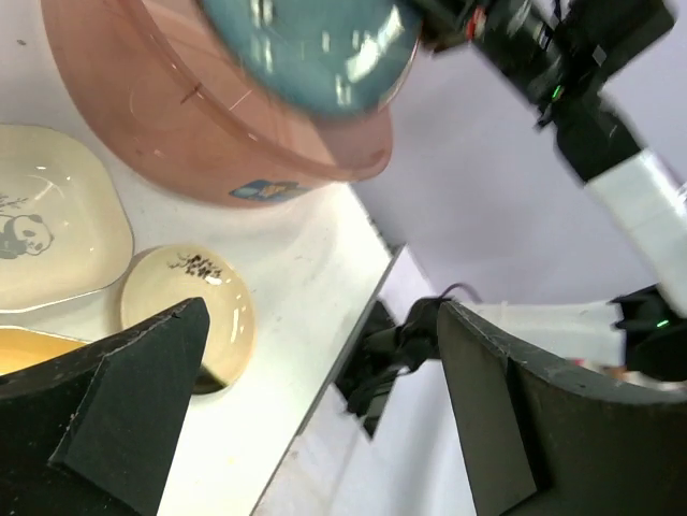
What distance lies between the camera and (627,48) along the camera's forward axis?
12.99 inches

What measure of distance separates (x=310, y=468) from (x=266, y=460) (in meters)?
0.069

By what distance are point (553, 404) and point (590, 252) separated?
800 millimetres

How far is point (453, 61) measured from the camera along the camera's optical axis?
0.666 metres

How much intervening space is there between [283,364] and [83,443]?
0.440 m

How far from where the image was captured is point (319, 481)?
1.624ft

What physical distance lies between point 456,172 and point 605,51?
1.389 feet

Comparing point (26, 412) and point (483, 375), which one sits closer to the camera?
point (26, 412)

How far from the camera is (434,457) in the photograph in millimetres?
714

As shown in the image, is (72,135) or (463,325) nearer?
(463,325)

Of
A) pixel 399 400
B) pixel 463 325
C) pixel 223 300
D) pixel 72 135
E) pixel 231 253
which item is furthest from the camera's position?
pixel 399 400

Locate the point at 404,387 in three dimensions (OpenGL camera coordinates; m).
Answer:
(0.116, -0.211, -0.709)

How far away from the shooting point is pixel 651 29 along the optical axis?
1.050 feet

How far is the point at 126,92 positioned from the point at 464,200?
0.596 m

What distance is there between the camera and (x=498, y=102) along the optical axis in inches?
26.57

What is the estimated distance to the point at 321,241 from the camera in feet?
2.141

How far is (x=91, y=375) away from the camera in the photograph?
8.3 centimetres

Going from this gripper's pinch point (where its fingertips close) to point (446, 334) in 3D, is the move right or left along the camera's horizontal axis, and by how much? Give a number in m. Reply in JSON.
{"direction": "right", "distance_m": 0.041}

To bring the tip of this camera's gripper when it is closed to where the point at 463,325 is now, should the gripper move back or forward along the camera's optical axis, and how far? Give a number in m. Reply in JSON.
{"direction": "back", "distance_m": 0.030}

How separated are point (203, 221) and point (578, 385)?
0.456 m

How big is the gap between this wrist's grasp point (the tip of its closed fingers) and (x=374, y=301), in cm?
56.4

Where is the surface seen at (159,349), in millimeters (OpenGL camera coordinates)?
(-47, -23, -112)

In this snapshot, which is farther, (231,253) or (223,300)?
(231,253)

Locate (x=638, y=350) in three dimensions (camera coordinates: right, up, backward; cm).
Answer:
(31.7, -9.3, -43.7)

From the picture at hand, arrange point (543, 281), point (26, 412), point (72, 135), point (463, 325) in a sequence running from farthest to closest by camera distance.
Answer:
point (543, 281) > point (72, 135) > point (463, 325) > point (26, 412)

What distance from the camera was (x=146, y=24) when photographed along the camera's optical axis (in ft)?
0.977

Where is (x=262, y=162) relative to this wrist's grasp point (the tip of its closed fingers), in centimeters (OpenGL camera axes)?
(-6.3, 11.0, -24.5)
